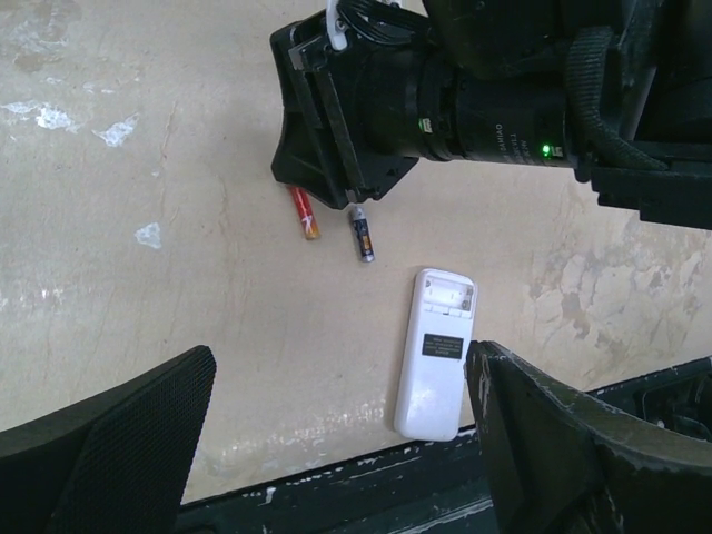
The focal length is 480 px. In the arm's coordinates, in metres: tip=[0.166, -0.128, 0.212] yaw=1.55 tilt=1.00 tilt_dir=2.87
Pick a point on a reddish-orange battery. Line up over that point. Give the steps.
Reddish-orange battery: at (304, 214)
Where the gripper would land: (249, 334)
Error right in the image ≈ 0.034 m
Error up in the image ≈ 0.087 m
Image right, in the arm's axes = (cos(yaw), sin(yaw)) = (cos(1.55), sin(1.55)) = (0.021, 1.000)
Image up, in the arm's axes = (-sin(yaw), cos(yaw)) = (-1.000, 0.021)
Move = error right × image right + error up × image up = 0.034 × (0.021, 1.000) + 0.087 × (-1.000, 0.021) = (-0.086, 0.036) m
New position = tip + move = (0.166, -0.128) + (-0.086, 0.036) = (0.080, -0.092) m
Distance to move = √((-0.086)² + 0.036²) = 0.093 m
Lined up already (within 0.02 m)? 0.093 ≥ 0.02, so no
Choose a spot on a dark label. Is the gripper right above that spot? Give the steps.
Dark label: at (442, 345)
Where the gripper would land: (249, 334)
Error right in the image ≈ 0.147 m
Error up in the image ≈ -0.009 m
Image right, in the arm's axes = (cos(yaw), sin(yaw)) = (cos(1.55), sin(1.55)) = (0.021, 1.000)
Image up, in the arm's axes = (-sin(yaw), cos(yaw)) = (-1.000, 0.021)
Move = error right × image right + error up × image up = 0.147 × (0.021, 1.000) + (-0.009) × (-1.000, 0.021) = (0.012, 0.147) m
New position = tip + move = (0.166, -0.128) + (0.012, 0.147) = (0.178, 0.019) m
Distance to move = √(0.012² + 0.147²) = 0.147 m
Lined up (within 0.02 m)? 0.147 ≥ 0.02, so no
